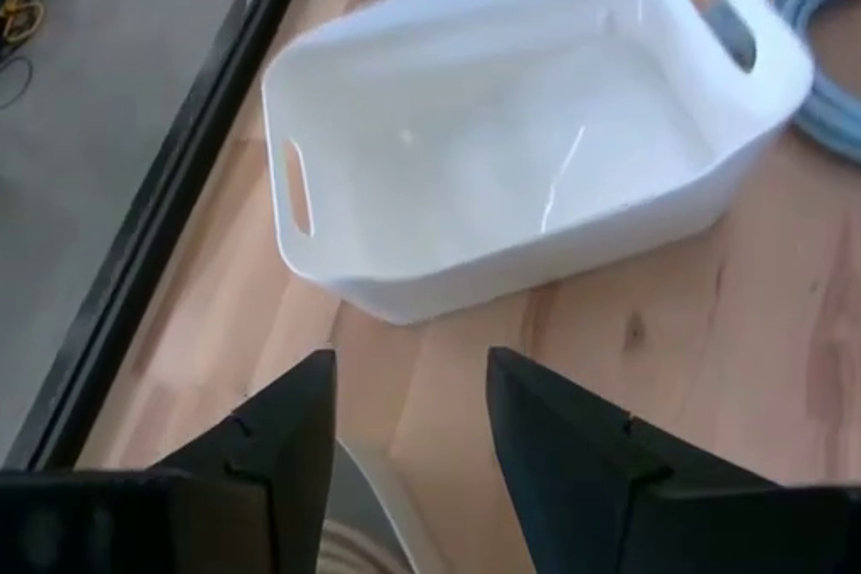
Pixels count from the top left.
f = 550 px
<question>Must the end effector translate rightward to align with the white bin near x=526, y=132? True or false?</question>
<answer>true</answer>
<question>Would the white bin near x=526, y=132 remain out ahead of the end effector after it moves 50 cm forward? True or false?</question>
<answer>false</answer>
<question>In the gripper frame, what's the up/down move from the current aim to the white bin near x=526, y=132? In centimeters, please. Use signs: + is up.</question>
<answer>2.6</answer>
